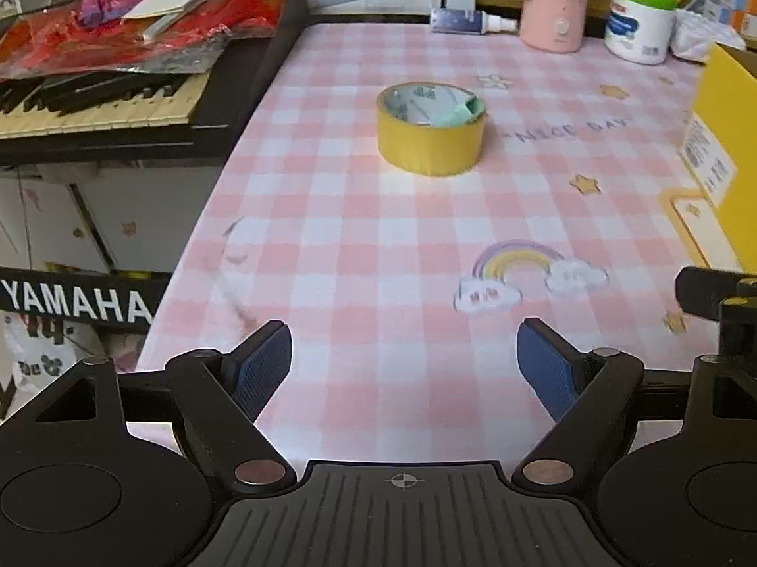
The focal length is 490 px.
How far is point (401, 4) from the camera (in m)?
0.73
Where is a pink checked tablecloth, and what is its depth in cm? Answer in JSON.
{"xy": [377, 255], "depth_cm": 31.9}
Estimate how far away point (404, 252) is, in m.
0.32
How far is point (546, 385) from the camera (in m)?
0.12
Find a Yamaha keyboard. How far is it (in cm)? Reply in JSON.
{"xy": [42, 111], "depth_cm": 45.5}
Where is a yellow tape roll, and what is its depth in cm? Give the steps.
Location: (430, 127)
Edge pixels: (376, 129), (484, 129)
Size in the image = 484 − 376 = 108 px
Actual size ≈ 8.4 cm
Depth = focal length × actual size ÷ size in the image = 490 × 8.4 ÷ 108 = 38.1 cm
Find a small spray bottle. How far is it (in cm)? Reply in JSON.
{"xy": [470, 20], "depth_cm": 61.7}
